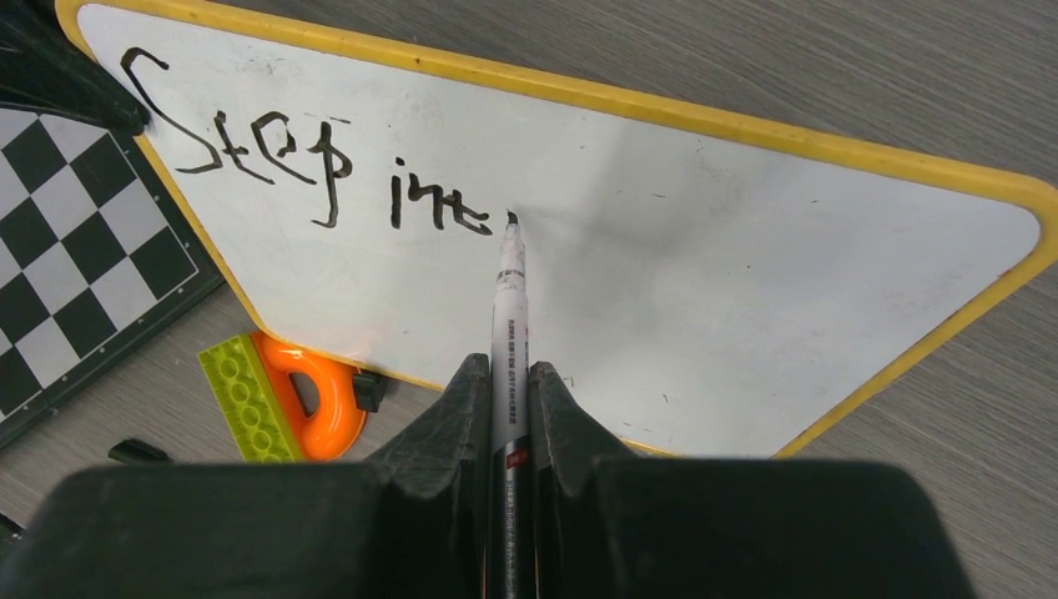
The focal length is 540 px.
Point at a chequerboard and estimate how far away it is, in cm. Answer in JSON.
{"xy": [107, 268], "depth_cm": 34.4}
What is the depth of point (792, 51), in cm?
30.0
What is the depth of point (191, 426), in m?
0.367
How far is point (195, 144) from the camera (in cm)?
20.0
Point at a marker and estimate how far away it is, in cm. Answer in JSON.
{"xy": [512, 549], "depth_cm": 9.4}
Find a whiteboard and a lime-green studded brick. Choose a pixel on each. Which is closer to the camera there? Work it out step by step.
Whiteboard: pixel (747, 268), depth ≈ 17.0 cm
Lime-green studded brick: pixel (236, 374), depth ≈ 32.4 cm
Compare the depths: 17.0 < 32.4
Closer: whiteboard
